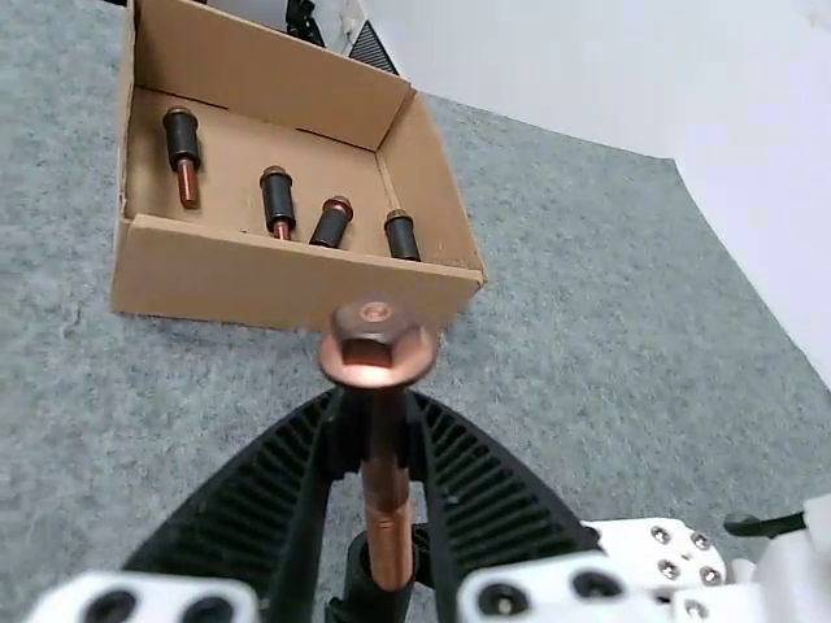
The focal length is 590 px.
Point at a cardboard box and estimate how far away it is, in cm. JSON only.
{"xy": [275, 100], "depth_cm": 39.2}
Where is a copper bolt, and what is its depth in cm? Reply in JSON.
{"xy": [186, 171], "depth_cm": 33.5}
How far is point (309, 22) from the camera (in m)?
1.32
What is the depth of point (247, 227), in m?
0.35
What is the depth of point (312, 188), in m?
0.39
